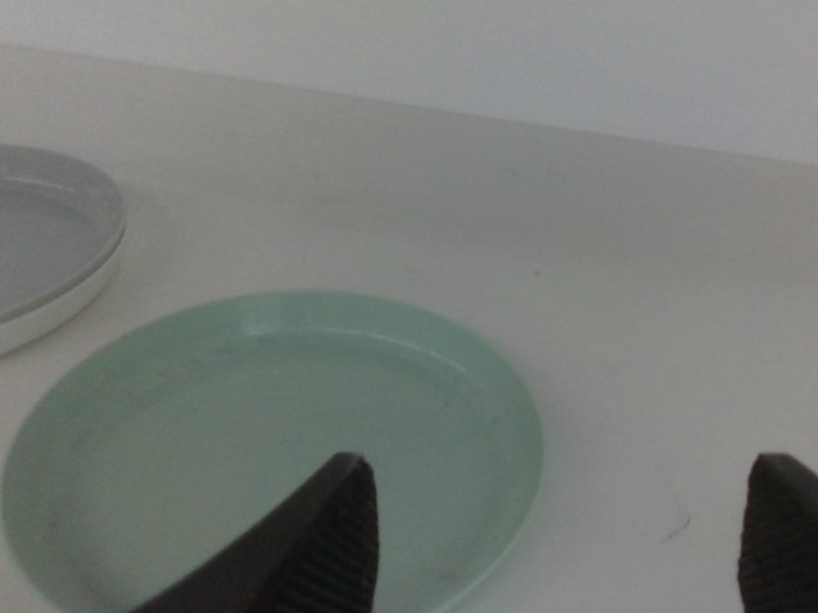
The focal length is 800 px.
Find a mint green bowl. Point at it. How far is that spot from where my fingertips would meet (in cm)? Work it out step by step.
Where the fingertips would meet: at (569, 505), depth ≈ 11.9 cm
Mint green bowl: at (259, 444), depth ≈ 31.7 cm
Forward = object depth - fingertip depth = 31.7 - 11.9 = 19.8 cm
Right of the fingertips ≈ -11.0 cm
Down from the fingertips ≈ 2.9 cm
Straight-line distance = √(forward² + right² + down²) = √(19.8² + (-11.0)² + 2.9²) = 22.8 cm
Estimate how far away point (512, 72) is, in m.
0.62
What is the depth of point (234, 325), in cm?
36.5
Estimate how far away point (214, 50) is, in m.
0.63
